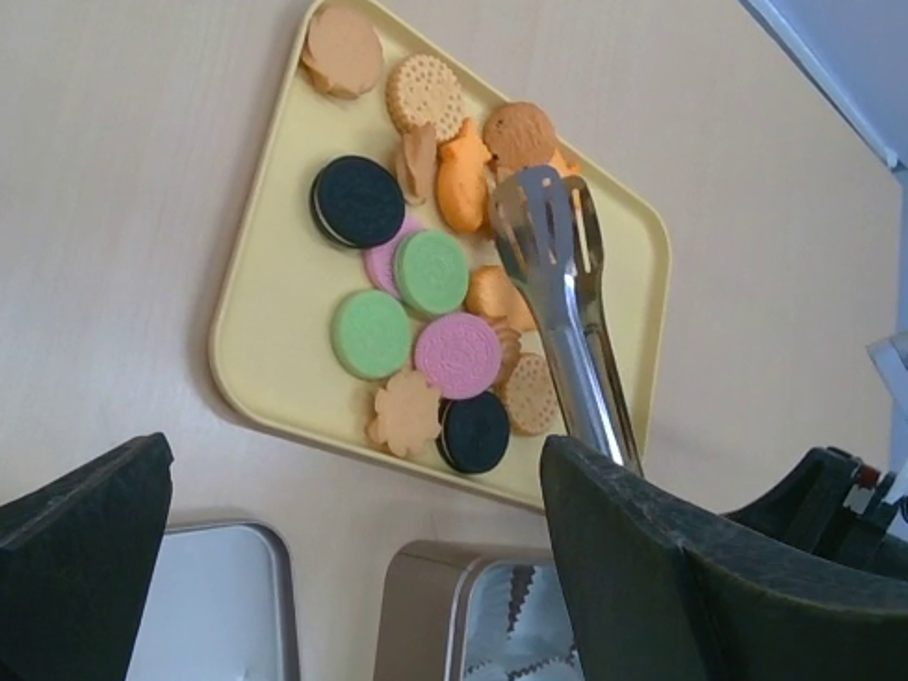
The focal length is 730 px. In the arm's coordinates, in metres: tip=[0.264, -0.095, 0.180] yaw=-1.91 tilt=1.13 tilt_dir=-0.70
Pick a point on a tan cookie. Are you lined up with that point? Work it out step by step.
Tan cookie: pixel (344, 52)
Going straight down, the gripper lands at: (109, 454)
Gap right in the image: about 0.097 m
Gap up in the image: about 0.193 m
Image right, in the arm's axes = (cos(yaw), sin(yaw)) = (cos(-1.91), sin(-1.91)) = (-0.333, -0.943)
Image up, in the arm's axes = (-sin(yaw), cos(yaw)) = (0.943, -0.333)
Move = gap right * image right + gap up * image up = 0.097 * (-0.333, -0.943) + 0.193 * (0.943, -0.333) = (0.150, -0.156) m
Target = tip + move = (0.264, -0.095) + (0.150, -0.156) = (0.414, -0.251) m
Distance to move = sqrt(0.150^2 + (-0.156)^2) = 0.216 m
Lined up (within 0.02 m)? 0.216 >= 0.02, so no
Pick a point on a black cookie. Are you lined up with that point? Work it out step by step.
Black cookie: pixel (355, 197)
Going straight down, the gripper lands at: (109, 454)
Gap right in the image: about 0.105 m
Gap up in the image: about 0.122 m
Image right, in the arm's axes = (cos(yaw), sin(yaw)) = (cos(-1.91), sin(-1.91)) = (-0.333, -0.943)
Image up, in the arm's axes = (-sin(yaw), cos(yaw)) = (0.943, -0.333)
Move = gap right * image right + gap up * image up = 0.105 * (-0.333, -0.943) + 0.122 * (0.943, -0.333) = (0.080, -0.140) m
Target = tip + move = (0.264, -0.095) + (0.080, -0.140) = (0.344, -0.235) m
Distance to move = sqrt(0.080^2 + (-0.140)^2) = 0.161 m
Lined up (within 0.02 m)? 0.161 >= 0.02, so no
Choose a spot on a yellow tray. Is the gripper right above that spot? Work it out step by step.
Yellow tray: pixel (273, 360)
Going straight down, the gripper lands at: (109, 454)
Gap right in the image: about 0.072 m
Gap up in the image: about 0.043 m
Image right, in the arm's axes = (cos(yaw), sin(yaw)) = (cos(-1.91), sin(-1.91)) = (-0.333, -0.943)
Image up, in the arm's axes = (-sin(yaw), cos(yaw)) = (0.943, -0.333)
Move = gap right * image right + gap up * image up = 0.072 * (-0.333, -0.943) + 0.043 * (0.943, -0.333) = (0.017, -0.082) m
Target = tip + move = (0.264, -0.095) + (0.017, -0.082) = (0.281, -0.177) m
Distance to move = sqrt(0.017^2 + (-0.082)^2) = 0.084 m
Lined up (within 0.02 m)? 0.084 >= 0.02, so no
